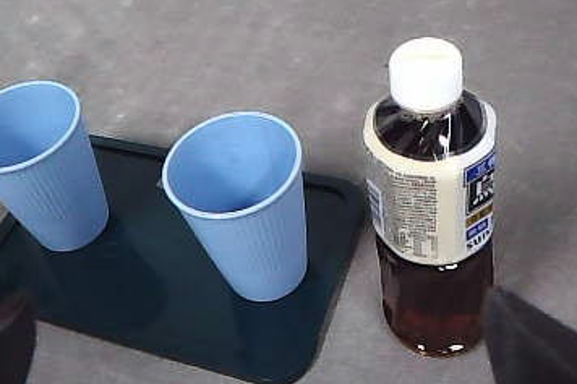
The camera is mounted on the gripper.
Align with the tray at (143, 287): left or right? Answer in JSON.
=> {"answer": "left"}
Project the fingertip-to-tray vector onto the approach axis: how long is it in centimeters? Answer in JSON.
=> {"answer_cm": 32.2}
